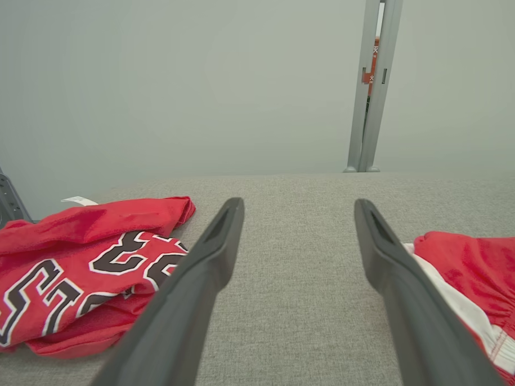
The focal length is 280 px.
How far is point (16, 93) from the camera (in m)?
0.627
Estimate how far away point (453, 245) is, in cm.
23.9
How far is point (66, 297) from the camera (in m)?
0.189
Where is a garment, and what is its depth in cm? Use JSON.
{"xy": [63, 275], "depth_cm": 20.4}
